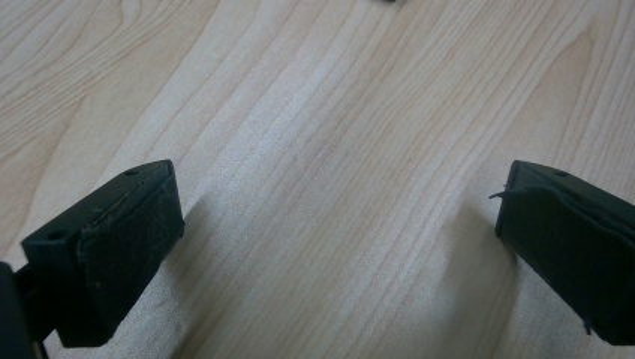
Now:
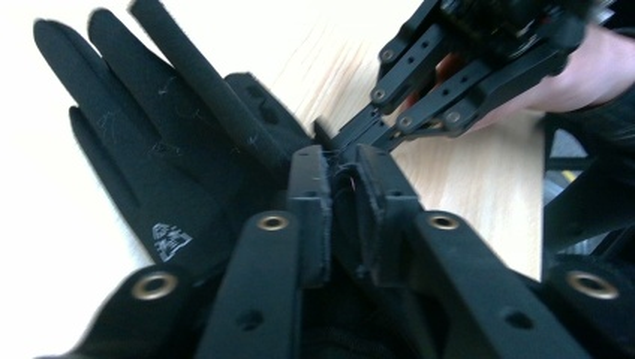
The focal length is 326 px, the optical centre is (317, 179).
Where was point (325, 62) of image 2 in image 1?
out of view
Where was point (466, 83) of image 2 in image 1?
out of view
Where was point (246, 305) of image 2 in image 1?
on the gripper
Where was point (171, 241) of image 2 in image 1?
out of view
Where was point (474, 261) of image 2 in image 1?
on the gripper
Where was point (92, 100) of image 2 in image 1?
out of view
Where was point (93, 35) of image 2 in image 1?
out of view
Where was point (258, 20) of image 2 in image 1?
out of view
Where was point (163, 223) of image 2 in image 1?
out of view
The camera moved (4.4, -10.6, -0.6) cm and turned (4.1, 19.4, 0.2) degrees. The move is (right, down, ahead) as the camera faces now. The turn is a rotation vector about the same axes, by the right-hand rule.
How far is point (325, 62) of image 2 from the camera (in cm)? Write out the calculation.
In image 1: out of view, so can't triangulate
Estimated depth ≈ 24.5 cm
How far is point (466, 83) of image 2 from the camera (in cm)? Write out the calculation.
In image 1: out of view, so can't triangulate
Estimated depth ≈ 15.5 cm
